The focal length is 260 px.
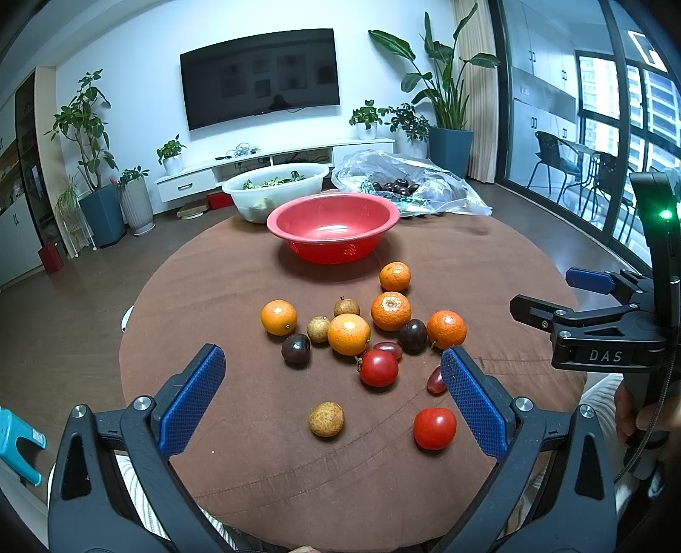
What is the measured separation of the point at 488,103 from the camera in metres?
1.823

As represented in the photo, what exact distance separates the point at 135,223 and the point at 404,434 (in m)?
2.524

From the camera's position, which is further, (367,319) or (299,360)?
(367,319)

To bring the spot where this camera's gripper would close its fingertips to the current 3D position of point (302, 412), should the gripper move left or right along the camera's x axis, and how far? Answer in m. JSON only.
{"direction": "left", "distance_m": 0.024}

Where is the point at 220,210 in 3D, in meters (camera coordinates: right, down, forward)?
(-0.968, -0.548, 2.089)

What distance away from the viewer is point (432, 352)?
0.229 meters

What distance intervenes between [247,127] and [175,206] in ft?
3.304

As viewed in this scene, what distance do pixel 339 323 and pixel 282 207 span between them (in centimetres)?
26.7

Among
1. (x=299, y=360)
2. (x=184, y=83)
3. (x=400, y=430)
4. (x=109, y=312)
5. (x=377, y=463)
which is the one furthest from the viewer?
(x=184, y=83)

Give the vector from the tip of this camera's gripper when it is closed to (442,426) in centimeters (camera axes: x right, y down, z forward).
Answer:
(7.6, 7.0, 1.6)

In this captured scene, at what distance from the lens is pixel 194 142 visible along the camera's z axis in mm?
1878

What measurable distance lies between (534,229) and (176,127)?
2992mm

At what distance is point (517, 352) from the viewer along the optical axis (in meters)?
0.207

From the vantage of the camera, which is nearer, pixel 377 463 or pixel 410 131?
pixel 377 463

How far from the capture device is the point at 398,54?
1.630m

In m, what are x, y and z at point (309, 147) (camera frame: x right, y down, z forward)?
(-0.181, -0.992, 1.900)

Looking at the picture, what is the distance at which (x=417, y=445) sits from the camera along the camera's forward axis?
0.158 m

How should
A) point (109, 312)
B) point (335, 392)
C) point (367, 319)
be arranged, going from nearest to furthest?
point (335, 392) → point (367, 319) → point (109, 312)

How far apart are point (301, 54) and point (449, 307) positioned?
2.359 m

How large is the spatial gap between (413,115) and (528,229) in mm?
1331

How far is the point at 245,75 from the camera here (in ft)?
5.416

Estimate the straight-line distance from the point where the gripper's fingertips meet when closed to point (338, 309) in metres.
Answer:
0.134

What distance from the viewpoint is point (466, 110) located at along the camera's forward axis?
1.971 metres

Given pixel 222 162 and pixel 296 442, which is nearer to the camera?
pixel 296 442

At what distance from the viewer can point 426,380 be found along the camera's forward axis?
205 millimetres

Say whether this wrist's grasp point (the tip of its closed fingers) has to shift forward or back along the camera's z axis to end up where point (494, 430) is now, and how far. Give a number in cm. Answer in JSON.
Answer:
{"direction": "back", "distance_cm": 7.3}

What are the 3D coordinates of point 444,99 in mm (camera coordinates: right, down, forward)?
(1006, -1566, 1835)
